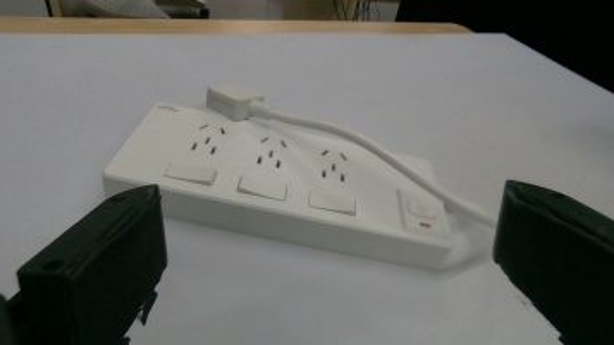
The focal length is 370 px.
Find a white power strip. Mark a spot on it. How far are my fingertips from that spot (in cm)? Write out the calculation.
Where the fingertips would meet: pixel (322, 201), depth ≈ 11.4 cm
White power strip: pixel (258, 179), depth ≈ 23.5 cm
Forward = object depth - fingertip depth = 23.5 - 11.4 = 12.1 cm
Right of the fingertips ≈ -3.0 cm
Down from the fingertips ≈ -0.6 cm
Distance = √(forward² + right² + down²) = √(12.1² + (-3.0)² + (-0.6)²) = 12.5 cm
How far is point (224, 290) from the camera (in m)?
0.201
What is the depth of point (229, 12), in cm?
199.1
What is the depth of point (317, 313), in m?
0.201
